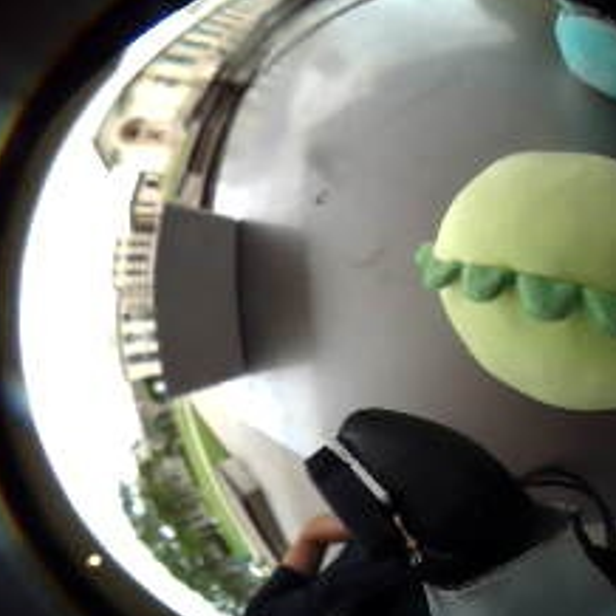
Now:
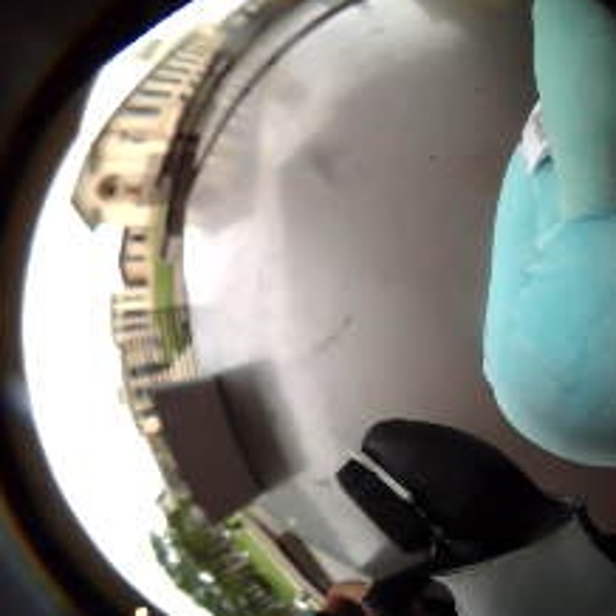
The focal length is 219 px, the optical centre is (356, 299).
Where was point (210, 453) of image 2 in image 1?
[202, 308]
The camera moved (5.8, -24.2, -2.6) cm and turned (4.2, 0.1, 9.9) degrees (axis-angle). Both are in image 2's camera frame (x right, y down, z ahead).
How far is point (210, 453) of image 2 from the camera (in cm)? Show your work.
In image 1: (202, 308)
Lens distortion: too large to triangulate
Depth by eye ≈ 34.0 cm
